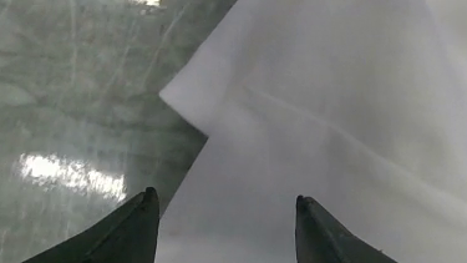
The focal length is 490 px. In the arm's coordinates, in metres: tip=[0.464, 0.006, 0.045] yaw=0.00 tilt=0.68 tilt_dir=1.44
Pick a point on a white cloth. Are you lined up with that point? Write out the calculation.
White cloth: pixel (384, 81)
Spot straight below the gripper: (220, 177)
Error right in the picture ≈ 0.060 m
Error up in the picture ≈ 0.036 m
Picture right, in the arm's axes = (cos(yaw), sin(yaw)) = (cos(0.00), sin(0.00)) = (1.000, 0.000)
Picture up, in the arm's axes = (-sin(yaw), cos(yaw)) = (0.000, 1.000)
Move = error right * picture right + error up * picture up = 0.060 * (1.000, 0.000) + 0.036 * (0.000, 1.000) = (0.060, 0.036) m
New position = tip + move = (0.464, 0.006) + (0.060, 0.036) = (0.524, 0.042) m
Length of the move = sqrt(0.060^2 + 0.036^2) = 0.070 m
Lined up (within 0.02 m)? 0.070 >= 0.02, so no
